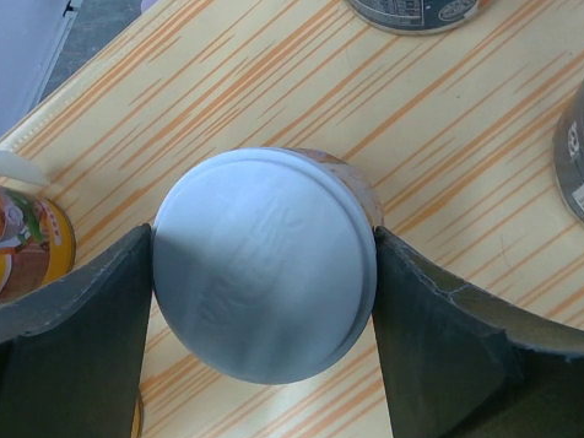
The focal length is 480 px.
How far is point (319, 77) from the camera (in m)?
0.238
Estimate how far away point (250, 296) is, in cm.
12.9
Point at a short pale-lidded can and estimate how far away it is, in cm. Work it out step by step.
Pixel: (265, 261)
Edge pixels: (254, 382), (273, 147)
Span in pixels = sqrt((273 - 254)^2 + (382 - 147)^2) = 236 px
Physical span ≈ 6.4 cm
Distance from the camera = focal length * physical span / span in pixels = 480 * 6.4 / 236 = 13.0 cm
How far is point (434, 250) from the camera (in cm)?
20.5
